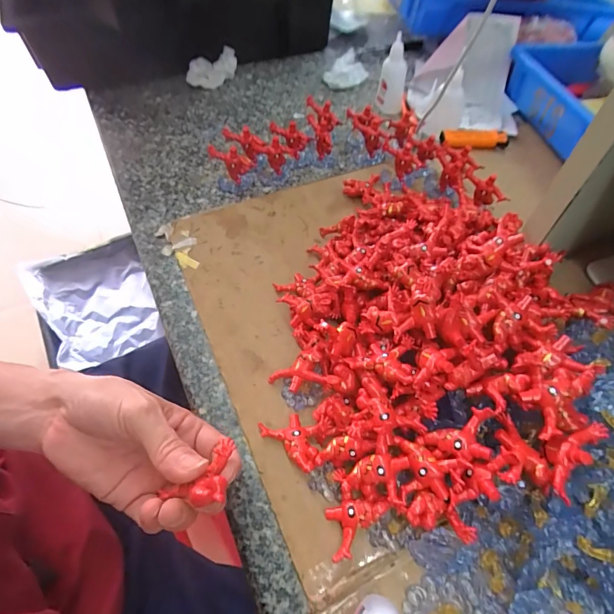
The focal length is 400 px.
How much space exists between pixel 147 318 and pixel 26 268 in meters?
0.350

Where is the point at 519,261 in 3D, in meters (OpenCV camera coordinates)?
(0.163, -0.035, 0.305)

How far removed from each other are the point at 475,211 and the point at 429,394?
0.612ft

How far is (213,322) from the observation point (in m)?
0.344

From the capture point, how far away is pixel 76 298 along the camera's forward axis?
1049 mm

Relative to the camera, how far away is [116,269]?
1095 mm

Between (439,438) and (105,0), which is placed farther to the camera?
(105,0)

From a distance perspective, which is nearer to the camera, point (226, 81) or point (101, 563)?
point (101, 563)

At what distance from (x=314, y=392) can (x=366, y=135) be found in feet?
1.012

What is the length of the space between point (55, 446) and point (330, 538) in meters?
0.176

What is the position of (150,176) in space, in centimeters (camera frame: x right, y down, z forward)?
(-17.8, -14.8, 45.2)

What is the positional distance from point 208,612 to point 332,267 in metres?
0.318

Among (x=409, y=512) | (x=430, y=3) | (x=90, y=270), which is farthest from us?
(x=90, y=270)

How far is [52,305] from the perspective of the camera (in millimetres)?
1017

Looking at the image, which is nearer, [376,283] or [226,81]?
[376,283]

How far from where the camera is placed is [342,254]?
354 mm

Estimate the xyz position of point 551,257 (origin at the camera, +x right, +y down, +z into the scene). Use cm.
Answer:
(18.1, -3.7, 29.4)

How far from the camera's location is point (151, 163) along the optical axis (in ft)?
1.524

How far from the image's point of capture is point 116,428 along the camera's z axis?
228 millimetres

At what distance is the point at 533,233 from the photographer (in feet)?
1.043

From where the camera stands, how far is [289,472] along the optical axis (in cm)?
27.3

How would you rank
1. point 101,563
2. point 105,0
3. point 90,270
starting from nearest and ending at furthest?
point 101,563, point 105,0, point 90,270

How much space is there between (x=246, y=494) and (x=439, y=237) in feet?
0.820
